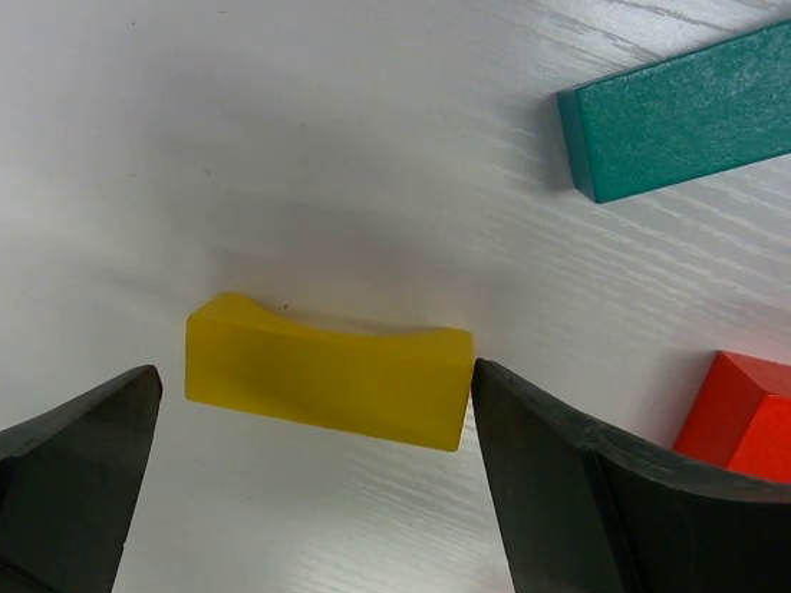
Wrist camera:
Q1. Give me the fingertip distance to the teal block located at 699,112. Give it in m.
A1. ~0.103 meters

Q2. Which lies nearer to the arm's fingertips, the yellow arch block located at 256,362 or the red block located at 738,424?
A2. the yellow arch block

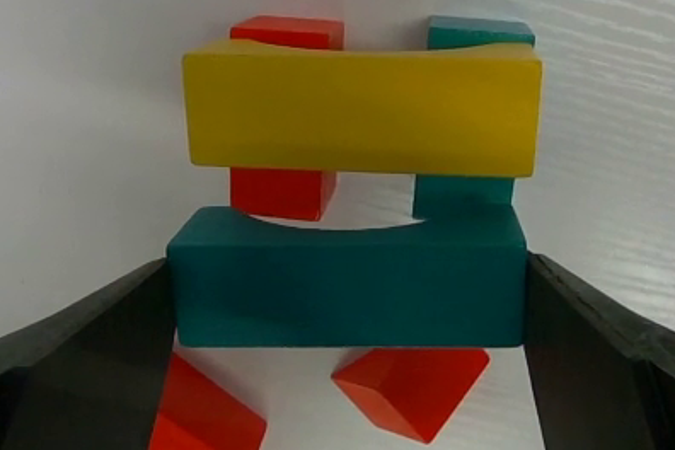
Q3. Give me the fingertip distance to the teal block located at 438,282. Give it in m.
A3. ~0.020 meters

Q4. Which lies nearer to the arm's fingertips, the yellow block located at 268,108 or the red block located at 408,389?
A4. the yellow block

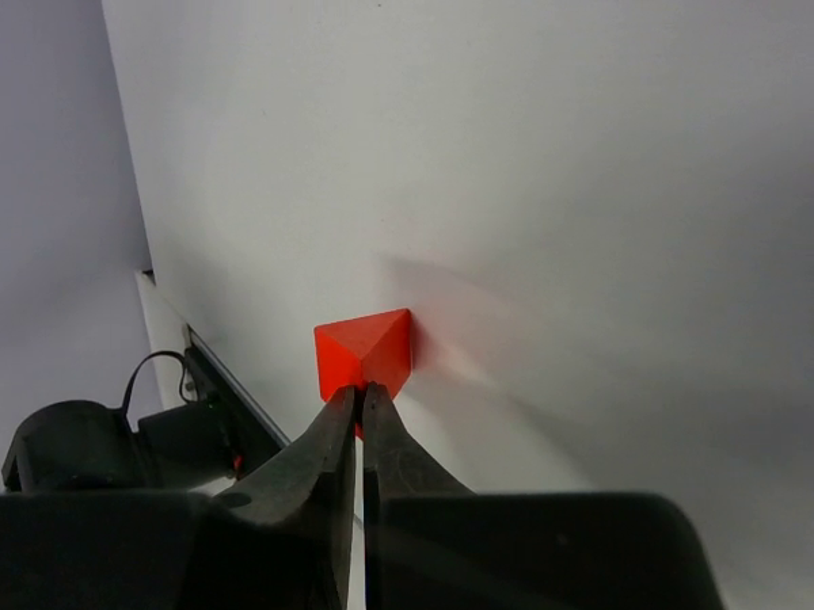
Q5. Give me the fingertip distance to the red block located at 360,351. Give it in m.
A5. ~0.013 meters

